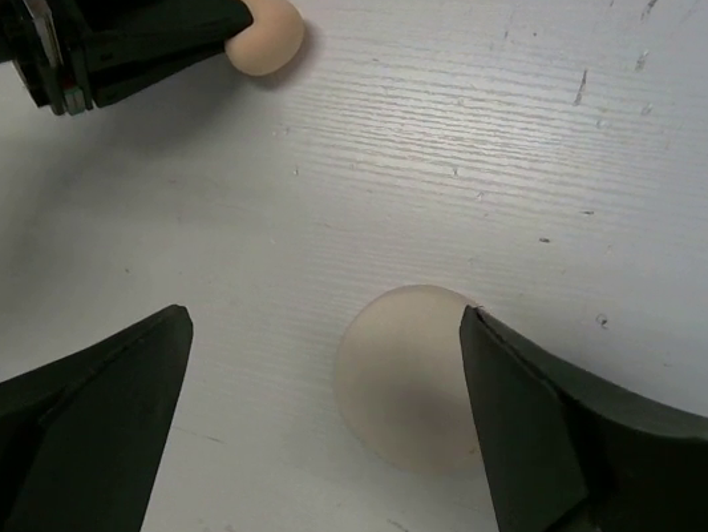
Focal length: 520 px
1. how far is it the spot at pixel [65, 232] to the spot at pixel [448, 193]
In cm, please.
My estimate is 24 cm.
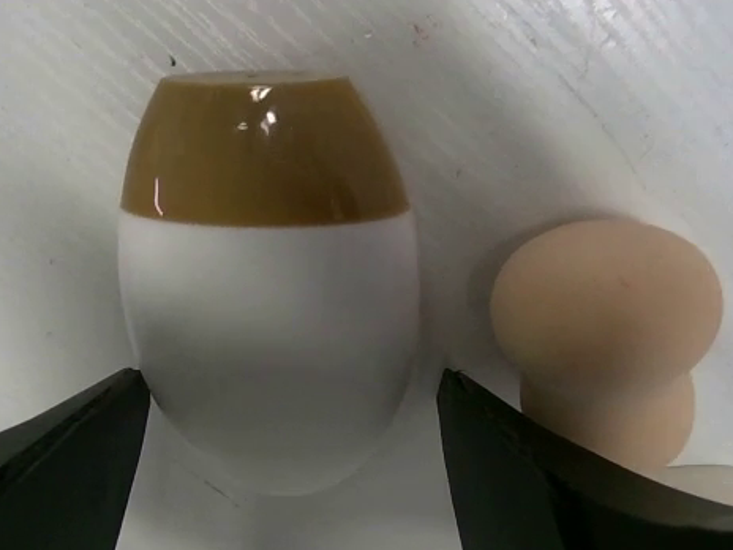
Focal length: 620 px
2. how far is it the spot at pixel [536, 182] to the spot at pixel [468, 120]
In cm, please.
My estimate is 2 cm.
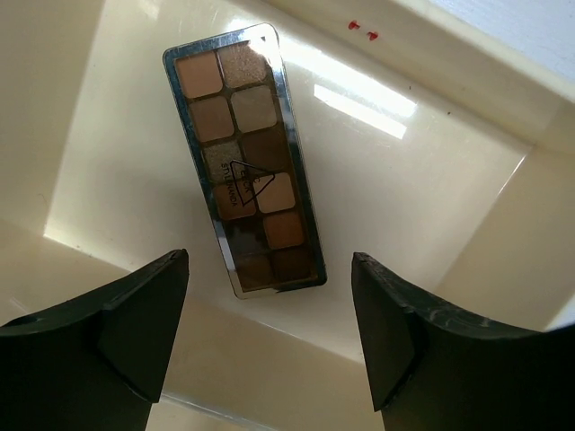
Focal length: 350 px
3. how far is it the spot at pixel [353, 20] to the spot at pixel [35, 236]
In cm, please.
My estimate is 19 cm.
